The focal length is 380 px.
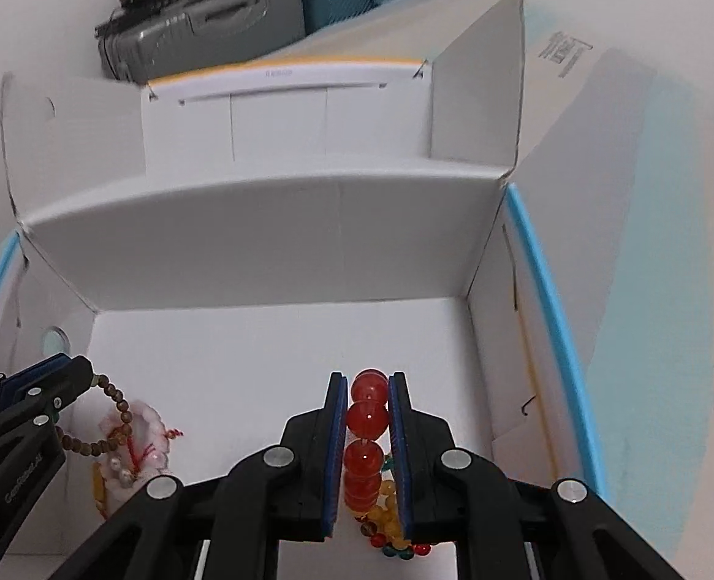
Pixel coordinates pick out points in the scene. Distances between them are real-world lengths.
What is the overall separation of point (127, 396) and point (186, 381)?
5.4 cm

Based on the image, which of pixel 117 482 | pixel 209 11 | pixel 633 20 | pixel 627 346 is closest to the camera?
pixel 117 482

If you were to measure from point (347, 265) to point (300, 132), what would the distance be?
21.6cm

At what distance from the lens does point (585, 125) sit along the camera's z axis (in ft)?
1.578

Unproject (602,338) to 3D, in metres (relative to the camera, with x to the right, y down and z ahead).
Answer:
(0.201, 0.040, 0.262)

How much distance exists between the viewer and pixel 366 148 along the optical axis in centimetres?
39.6

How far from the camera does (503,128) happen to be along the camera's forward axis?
0.645 ft

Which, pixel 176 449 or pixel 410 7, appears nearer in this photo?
pixel 176 449

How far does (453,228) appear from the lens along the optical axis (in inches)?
8.75

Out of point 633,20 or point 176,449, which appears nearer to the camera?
point 176,449

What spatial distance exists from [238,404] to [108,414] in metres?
0.109

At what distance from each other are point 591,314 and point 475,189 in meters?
0.173

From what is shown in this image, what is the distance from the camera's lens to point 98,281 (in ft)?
0.812

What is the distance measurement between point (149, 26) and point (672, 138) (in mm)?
1001

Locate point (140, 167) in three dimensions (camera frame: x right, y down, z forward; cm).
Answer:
(-25.7, -14.5, 37.9)

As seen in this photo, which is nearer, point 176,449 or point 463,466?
point 463,466

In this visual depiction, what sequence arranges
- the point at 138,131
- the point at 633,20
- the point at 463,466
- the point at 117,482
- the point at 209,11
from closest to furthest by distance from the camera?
the point at 463,466
the point at 117,482
the point at 138,131
the point at 209,11
the point at 633,20

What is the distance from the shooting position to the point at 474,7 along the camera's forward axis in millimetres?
760

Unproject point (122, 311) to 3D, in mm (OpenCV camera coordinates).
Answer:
(-205, 18, 285)

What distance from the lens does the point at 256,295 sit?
0.274 m

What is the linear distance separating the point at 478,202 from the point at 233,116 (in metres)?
0.305

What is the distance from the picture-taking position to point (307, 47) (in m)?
0.629

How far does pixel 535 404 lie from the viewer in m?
0.162
